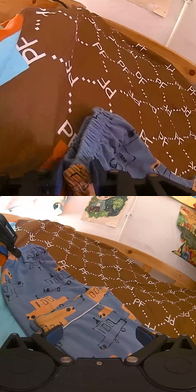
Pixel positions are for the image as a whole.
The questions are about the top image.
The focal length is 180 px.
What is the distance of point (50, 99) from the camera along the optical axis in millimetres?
162

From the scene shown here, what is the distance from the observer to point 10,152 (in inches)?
4.47

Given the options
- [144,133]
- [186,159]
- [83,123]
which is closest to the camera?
[83,123]

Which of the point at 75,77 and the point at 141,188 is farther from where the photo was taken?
the point at 75,77

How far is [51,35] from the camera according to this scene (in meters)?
0.19

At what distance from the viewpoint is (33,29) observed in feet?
0.56

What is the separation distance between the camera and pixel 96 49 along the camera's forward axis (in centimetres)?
28.7

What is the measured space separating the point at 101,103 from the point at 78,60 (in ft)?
0.22

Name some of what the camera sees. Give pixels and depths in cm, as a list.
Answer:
- pants (106, 142): 18.7 cm

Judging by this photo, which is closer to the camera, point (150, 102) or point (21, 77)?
point (21, 77)

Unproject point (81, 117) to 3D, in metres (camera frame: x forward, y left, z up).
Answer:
(0.201, 0.018, -0.023)

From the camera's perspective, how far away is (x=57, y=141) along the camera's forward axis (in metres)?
0.16

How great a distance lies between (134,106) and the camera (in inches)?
11.49

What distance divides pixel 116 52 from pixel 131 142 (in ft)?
0.67

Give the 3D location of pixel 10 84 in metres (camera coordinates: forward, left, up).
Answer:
(0.128, 0.068, 0.011)

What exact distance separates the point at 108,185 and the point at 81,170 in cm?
4.1

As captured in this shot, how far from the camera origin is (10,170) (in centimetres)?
11.0

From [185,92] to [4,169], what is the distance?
0.49 m
